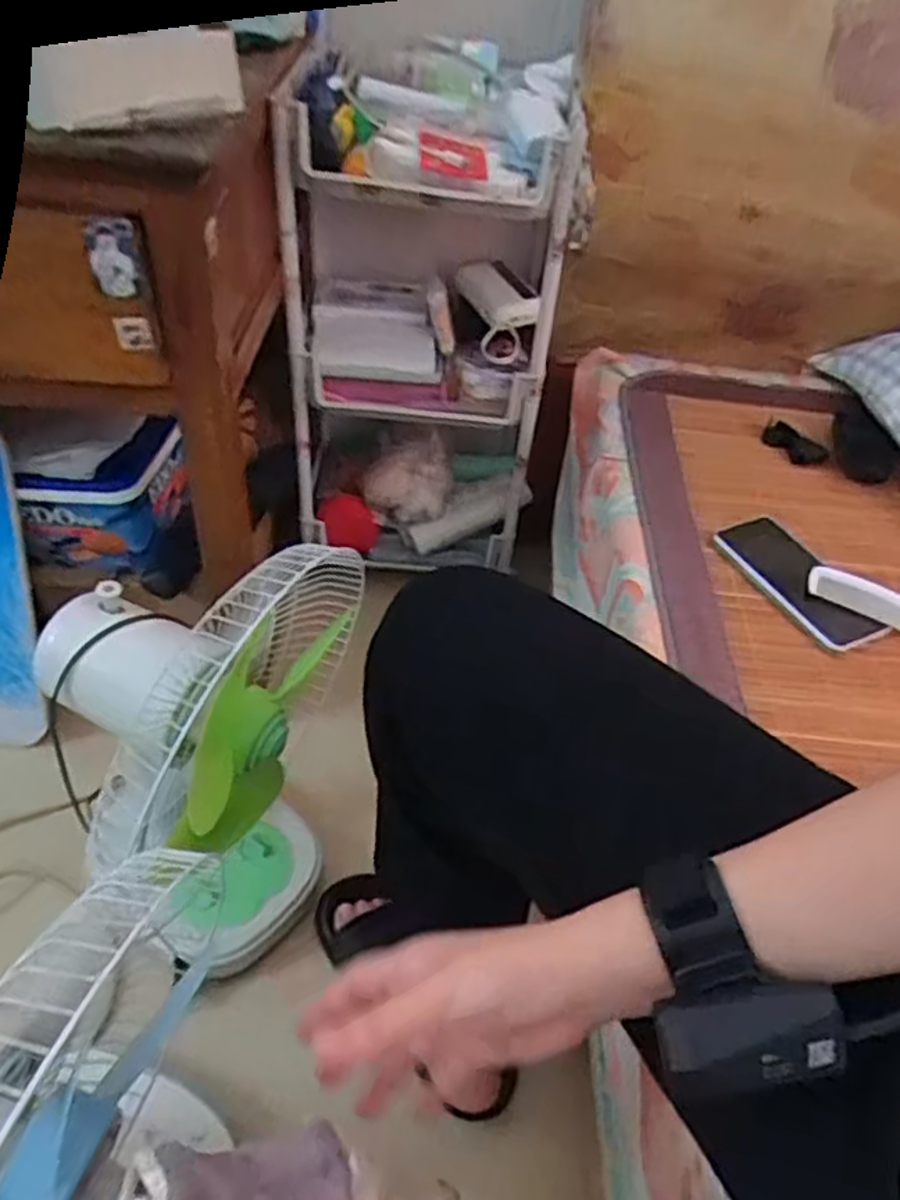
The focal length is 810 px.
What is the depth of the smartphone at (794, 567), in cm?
74.8
